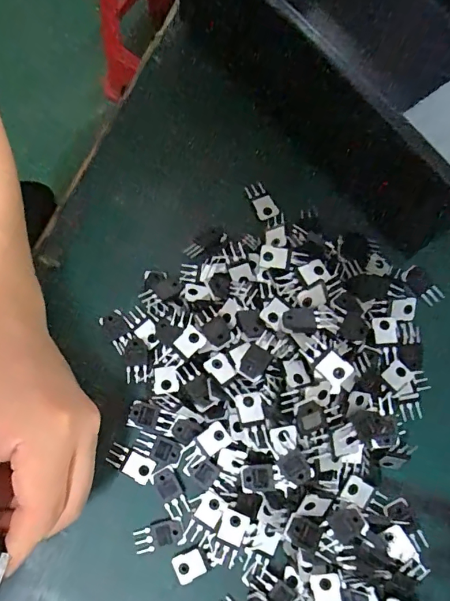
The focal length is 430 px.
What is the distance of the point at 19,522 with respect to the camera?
195 millimetres

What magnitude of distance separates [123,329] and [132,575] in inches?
5.99

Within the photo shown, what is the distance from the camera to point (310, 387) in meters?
0.248

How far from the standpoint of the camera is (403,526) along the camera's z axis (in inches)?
10.18

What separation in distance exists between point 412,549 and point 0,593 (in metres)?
0.247

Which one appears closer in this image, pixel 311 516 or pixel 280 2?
pixel 311 516

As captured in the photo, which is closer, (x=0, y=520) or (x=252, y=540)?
(x=0, y=520)

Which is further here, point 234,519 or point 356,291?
point 356,291

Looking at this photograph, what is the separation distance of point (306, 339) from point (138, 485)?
0.448ft

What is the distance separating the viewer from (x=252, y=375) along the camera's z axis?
25.5 cm

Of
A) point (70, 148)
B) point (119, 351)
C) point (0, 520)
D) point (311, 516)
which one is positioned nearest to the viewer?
point (0, 520)

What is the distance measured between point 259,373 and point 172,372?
0.180 ft

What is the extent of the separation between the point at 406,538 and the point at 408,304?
0.484 feet

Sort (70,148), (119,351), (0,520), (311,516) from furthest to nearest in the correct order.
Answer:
1. (70,148)
2. (119,351)
3. (311,516)
4. (0,520)

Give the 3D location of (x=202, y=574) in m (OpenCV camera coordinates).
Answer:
(-0.013, 0.163, 0.243)

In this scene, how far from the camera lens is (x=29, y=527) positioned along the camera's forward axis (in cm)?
19.6

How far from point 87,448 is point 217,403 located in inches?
3.18

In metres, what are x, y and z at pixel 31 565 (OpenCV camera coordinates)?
(-0.116, 0.160, 0.239)

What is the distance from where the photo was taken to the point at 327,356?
0.836ft

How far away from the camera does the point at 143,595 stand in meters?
0.239

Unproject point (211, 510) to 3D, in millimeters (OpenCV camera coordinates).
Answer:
(-8, 127, 251)

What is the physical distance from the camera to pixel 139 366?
27.7 centimetres

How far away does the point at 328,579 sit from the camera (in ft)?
0.757
